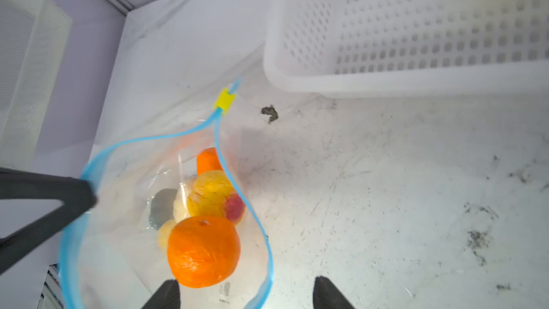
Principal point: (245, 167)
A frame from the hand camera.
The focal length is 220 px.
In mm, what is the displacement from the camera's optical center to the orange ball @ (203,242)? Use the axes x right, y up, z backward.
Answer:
-33, -60, -179
